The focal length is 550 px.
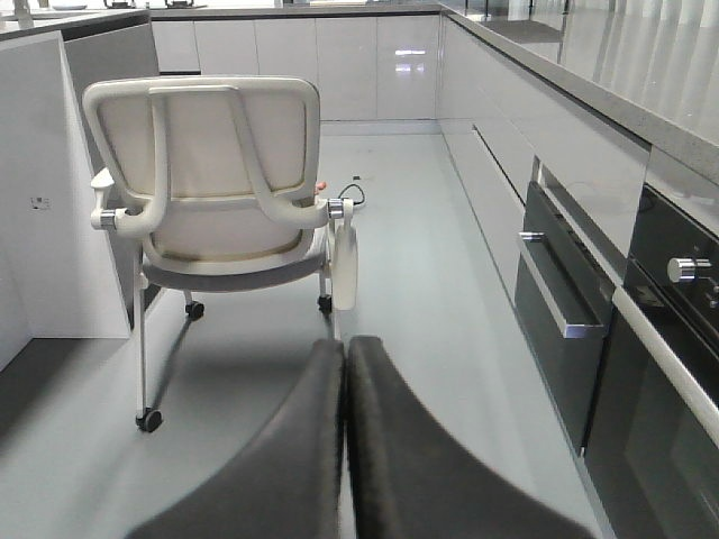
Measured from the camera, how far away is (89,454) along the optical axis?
1304 millimetres

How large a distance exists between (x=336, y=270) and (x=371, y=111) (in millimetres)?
2792

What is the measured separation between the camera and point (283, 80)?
978 millimetres

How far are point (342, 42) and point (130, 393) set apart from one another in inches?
110.65

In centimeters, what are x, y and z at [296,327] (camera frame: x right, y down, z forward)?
(-16.3, 26.2, 175.3)

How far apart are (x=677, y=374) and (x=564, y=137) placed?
2.003 feet

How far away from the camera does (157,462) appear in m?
1.274

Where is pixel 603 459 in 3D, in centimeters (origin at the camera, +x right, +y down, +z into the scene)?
(46.9, 39.5, 102.8)

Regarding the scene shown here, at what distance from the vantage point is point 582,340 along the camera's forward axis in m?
1.108

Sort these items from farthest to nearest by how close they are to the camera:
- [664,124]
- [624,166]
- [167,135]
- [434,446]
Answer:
1. [167,135]
2. [624,166]
3. [664,124]
4. [434,446]

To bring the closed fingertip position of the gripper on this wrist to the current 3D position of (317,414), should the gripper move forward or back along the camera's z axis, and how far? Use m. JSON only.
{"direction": "back", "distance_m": 0.035}

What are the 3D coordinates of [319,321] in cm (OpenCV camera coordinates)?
(-8.9, 24.7, 177.7)

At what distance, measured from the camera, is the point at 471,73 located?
2.349m

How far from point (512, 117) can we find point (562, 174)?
48.9 cm

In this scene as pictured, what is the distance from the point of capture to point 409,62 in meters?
3.697

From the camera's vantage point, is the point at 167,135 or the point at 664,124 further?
the point at 167,135

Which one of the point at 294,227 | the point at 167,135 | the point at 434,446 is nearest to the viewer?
the point at 434,446

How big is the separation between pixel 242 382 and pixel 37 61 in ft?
3.122

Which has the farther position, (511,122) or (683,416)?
(511,122)

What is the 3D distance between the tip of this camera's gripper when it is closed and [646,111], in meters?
0.797

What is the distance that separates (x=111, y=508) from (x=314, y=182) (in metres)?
0.797

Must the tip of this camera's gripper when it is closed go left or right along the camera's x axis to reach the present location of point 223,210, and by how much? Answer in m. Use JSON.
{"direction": "left", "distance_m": 0.247}

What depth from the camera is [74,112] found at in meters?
1.411

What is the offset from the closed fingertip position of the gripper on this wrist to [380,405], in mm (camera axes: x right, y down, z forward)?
(5, -4, -32)

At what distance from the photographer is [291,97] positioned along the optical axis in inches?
39.52

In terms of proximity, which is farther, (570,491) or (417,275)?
(417,275)

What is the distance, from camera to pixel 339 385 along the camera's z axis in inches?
3.81
